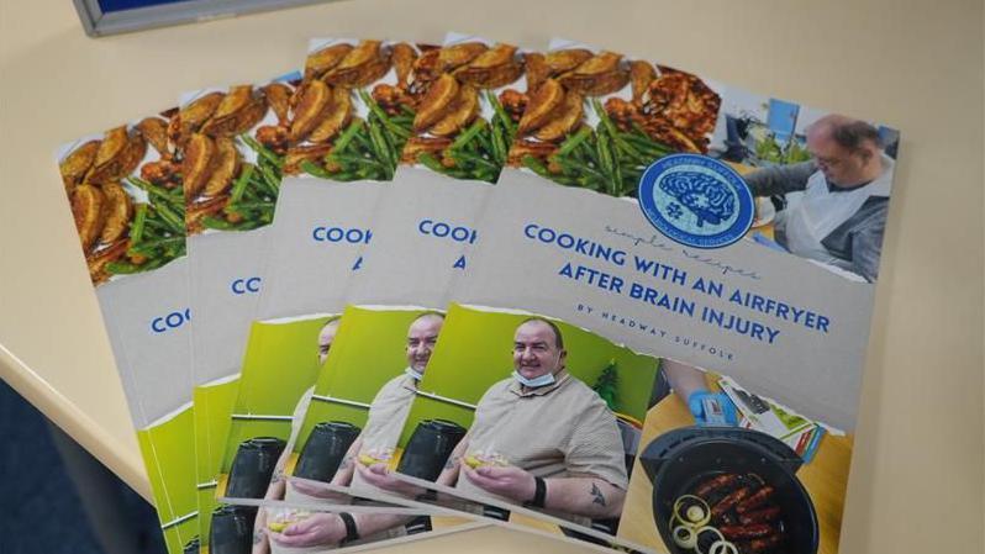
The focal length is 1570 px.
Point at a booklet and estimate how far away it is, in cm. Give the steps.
Location: (227, 242)
Edge pixels: (201, 545), (238, 86)
Apparent size = sqrt((238 - 201)**2 + (545 - 86)**2) = 460 px
Actual size ~ 25.5 cm
Depth = focal length * actual size / apparent size = 1570 * 25.5 / 460 = 87.0 cm
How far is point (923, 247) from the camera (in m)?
0.887
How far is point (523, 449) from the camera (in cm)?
79.6
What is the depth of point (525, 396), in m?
0.810
